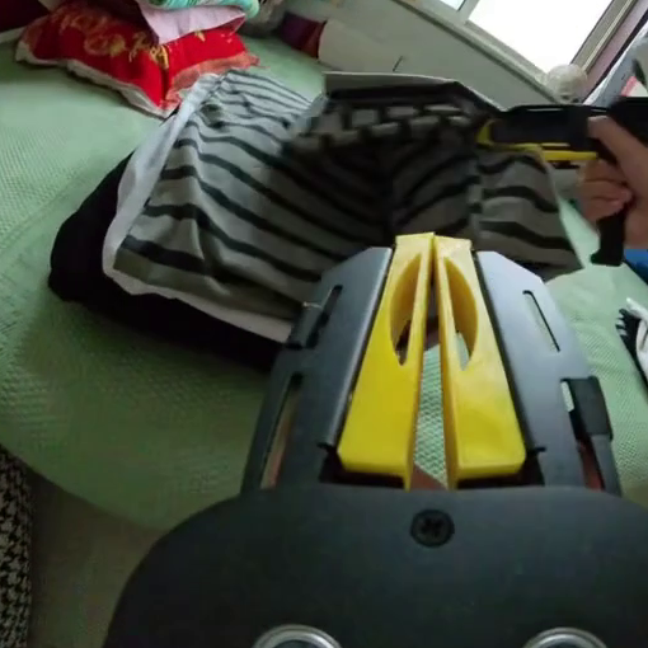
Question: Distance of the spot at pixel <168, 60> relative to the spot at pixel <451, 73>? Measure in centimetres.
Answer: around 122.6cm

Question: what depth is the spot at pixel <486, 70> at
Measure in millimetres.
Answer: around 1152mm

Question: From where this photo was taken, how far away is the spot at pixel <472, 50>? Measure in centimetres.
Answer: around 110.8cm

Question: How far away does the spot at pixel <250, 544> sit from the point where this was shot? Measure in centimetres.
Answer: around 5.5cm

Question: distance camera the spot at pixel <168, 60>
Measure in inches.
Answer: around 20.0in

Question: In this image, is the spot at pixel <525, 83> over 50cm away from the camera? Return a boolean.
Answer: true

